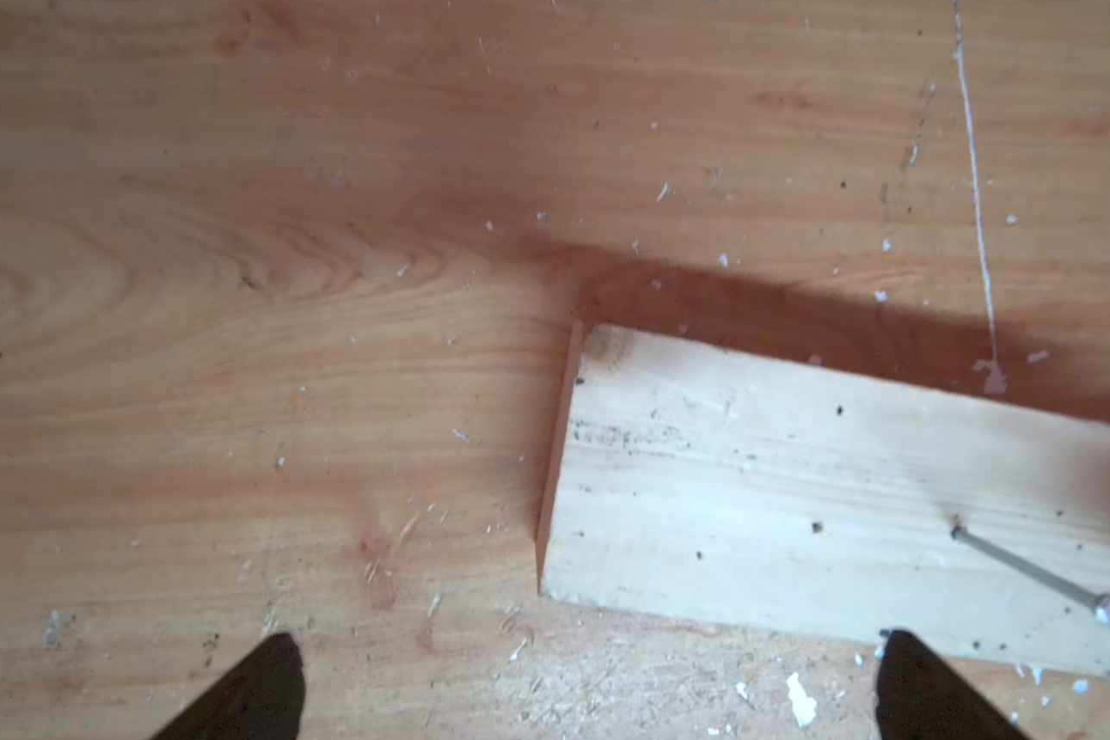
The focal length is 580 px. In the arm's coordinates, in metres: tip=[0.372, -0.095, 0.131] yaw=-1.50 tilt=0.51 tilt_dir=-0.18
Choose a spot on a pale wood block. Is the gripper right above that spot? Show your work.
Pale wood block: at (759, 490)
Going straight down, the gripper lands at: (554, 524)
Offset right in the picture ≈ 0.063 m
Offset up in the picture ≈ 0.008 m
Picture right, in the arm's axes = (cos(yaw), sin(yaw)) = (cos(-1.50), sin(-1.50)) = (0.071, -0.997)
Picture up, in the arm's axes = (-sin(yaw), cos(yaw)) = (0.997, 0.071)
Move = offset right × picture right + offset up × picture up = 0.063 × (0.071, -0.997) + 0.008 × (0.997, 0.071) = (0.012, -0.062) m
New position = tip + move = (0.372, -0.095) + (0.012, -0.062) = (0.384, -0.157) m
Length of the move = √(0.012² + (-0.062)²) = 0.063 m
Lined up (within 0.02 m)? 0.063 ≥ 0.02, so no
